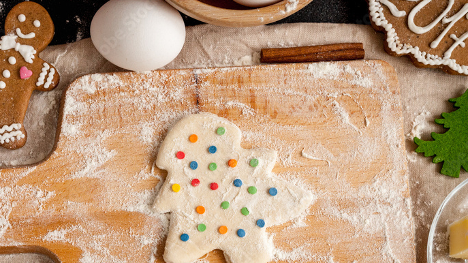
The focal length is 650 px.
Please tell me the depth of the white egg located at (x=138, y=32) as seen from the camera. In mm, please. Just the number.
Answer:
403
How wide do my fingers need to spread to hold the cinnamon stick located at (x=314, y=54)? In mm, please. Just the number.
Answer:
9
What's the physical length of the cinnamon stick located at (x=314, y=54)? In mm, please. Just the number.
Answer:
71
